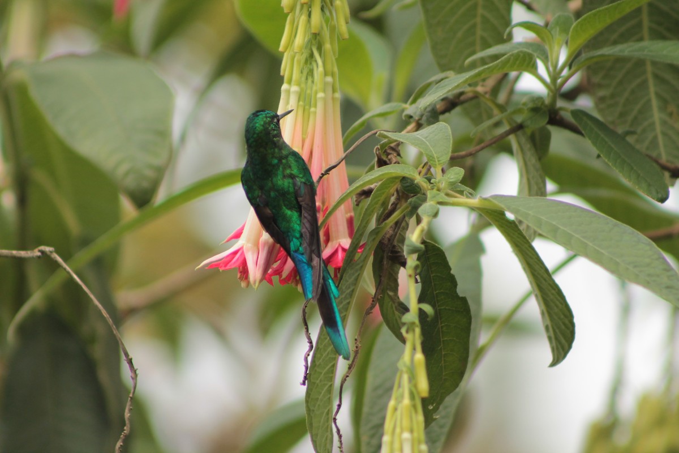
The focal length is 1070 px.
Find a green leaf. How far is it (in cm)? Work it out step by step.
Pixel: (442, 328)
Edge pixels: (432, 421), (437, 245)
Size in pixels = √((437 - 432)² + (421 - 245)²) = 176 px
Actual size ≈ 7.9 cm
Depth = focal length × actual size / size in pixels = 1070 × 7.9 / 176 = 48.0 cm
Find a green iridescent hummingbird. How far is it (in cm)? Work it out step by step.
Pixel: (291, 214)
Edge pixels: (252, 112), (346, 358)
Size in pixels = √((346 - 252)² + (358 - 112)²) = 263 px
Actual size ≈ 12.5 cm
Depth = focal length × actual size / size in pixels = 1070 × 12.5 / 263 = 50.9 cm
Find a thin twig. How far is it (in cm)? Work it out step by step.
Pixel: (308, 341)
Edge pixels: (305, 384), (306, 300)
Size in pixels = √((306 - 305)² + (384 - 300)²) = 84 px
Actual size ≈ 3.8 cm
Depth = focal length × actual size / size in pixels = 1070 × 3.8 / 84 = 48.4 cm
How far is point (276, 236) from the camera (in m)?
0.503
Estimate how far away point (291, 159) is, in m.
0.517
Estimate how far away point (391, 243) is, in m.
0.479
